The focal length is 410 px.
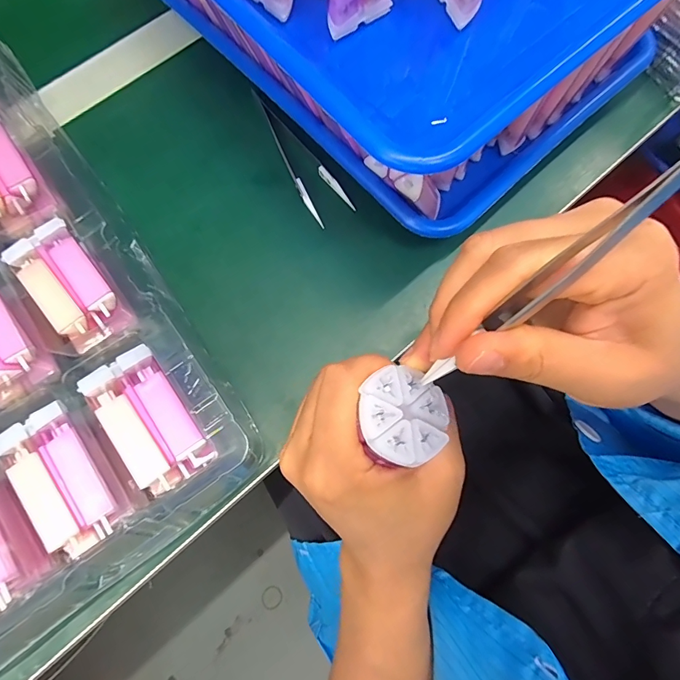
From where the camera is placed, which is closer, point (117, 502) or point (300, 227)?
point (117, 502)

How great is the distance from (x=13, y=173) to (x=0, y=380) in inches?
5.16

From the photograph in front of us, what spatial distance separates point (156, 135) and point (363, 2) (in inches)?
6.63

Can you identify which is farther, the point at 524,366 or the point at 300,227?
the point at 300,227

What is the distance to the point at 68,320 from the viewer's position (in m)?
0.232

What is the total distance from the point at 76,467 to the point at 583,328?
0.804 feet

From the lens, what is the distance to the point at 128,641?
88.4cm

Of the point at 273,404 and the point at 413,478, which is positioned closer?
the point at 413,478

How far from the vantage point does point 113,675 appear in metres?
0.872

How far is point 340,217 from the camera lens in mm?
290

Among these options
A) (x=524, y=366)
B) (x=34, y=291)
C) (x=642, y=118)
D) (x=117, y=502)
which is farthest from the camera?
(x=642, y=118)

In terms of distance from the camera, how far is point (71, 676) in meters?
0.872

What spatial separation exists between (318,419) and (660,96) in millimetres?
385

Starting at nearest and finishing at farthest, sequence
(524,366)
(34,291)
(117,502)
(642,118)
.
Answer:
(524,366), (117,502), (34,291), (642,118)

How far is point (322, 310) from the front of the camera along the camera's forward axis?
0.278m

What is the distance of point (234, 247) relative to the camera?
0.945ft

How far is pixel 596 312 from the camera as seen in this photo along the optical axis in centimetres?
14.3

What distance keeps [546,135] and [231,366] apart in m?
0.275

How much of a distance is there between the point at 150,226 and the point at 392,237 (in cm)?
16.8

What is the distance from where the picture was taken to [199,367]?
243mm

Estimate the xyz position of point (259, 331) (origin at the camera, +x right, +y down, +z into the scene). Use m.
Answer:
(-0.053, -0.005, 0.271)

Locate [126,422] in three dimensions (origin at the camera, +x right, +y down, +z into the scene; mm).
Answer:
(-111, 43, 215)

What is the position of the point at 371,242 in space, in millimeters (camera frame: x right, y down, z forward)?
(22, -68, 286)
